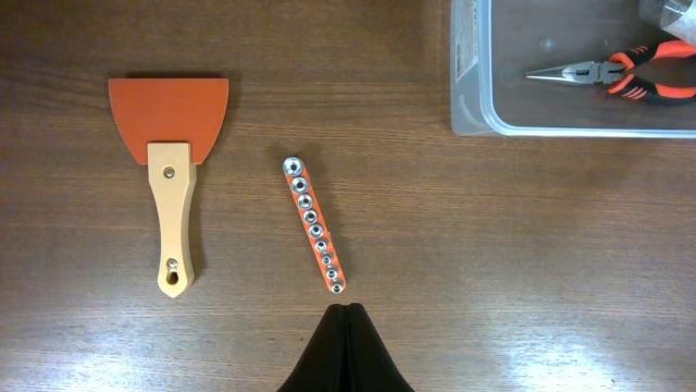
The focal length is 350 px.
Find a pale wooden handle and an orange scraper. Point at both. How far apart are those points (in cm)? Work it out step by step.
Pale wooden handle: pixel (170, 167), depth ≈ 29.1 cm
Orange scraper: pixel (168, 110), depth ≈ 29.0 cm
Difference in the image plane ≈ 4.7 cm
Depth difference = 29.1 − 29.0 = 0.1 cm
Total distance = √(difference in the image plane² + depth difference²) = √(4.7² + 0.1²) = 4.7 cm
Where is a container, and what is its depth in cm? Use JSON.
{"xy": [516, 37], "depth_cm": 30.9}
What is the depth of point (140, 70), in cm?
30.1
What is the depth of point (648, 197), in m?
0.319
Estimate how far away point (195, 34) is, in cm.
30.1
